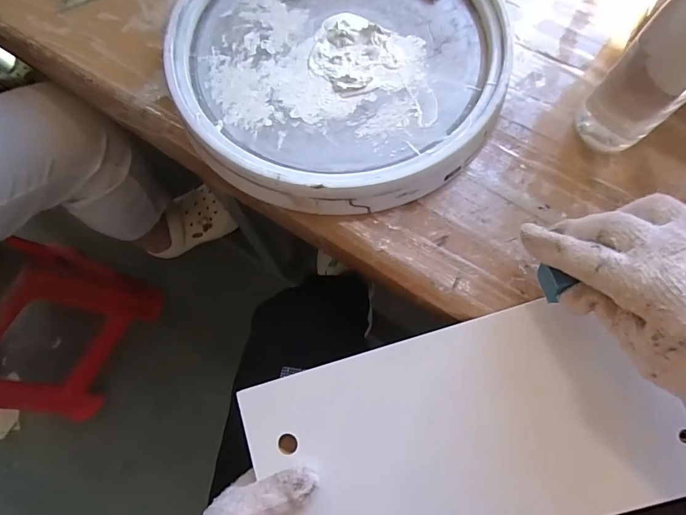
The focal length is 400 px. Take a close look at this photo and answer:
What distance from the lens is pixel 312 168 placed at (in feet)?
1.043

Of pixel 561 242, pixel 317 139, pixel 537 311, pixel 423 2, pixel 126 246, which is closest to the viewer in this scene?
pixel 561 242

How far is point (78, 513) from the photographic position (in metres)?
0.938

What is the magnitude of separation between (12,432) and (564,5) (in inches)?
54.98

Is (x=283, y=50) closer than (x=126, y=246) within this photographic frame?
Yes

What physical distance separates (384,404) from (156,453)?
1.039 meters

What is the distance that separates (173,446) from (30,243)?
0.640 meters

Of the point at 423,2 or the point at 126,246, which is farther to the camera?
the point at 126,246

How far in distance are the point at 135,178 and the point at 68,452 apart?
31.31 inches

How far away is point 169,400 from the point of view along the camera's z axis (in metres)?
1.106

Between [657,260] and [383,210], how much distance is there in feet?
0.596

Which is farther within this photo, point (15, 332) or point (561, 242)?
point (15, 332)

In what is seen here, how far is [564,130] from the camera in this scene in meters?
0.347

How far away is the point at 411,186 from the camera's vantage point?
311 mm

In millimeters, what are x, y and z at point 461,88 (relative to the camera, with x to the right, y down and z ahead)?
(101, -143, 339)

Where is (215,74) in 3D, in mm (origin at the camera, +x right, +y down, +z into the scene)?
(-112, -161, 350)

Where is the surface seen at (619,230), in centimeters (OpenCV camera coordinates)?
(15.3, -1.5, 22.1)

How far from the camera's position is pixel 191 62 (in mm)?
355

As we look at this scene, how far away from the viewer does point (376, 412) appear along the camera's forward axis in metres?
0.297

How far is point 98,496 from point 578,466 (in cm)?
112.7

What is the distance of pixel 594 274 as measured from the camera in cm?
22.0

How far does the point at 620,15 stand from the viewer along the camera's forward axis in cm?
37.6

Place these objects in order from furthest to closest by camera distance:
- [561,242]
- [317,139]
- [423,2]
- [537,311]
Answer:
[423,2] → [317,139] → [537,311] → [561,242]
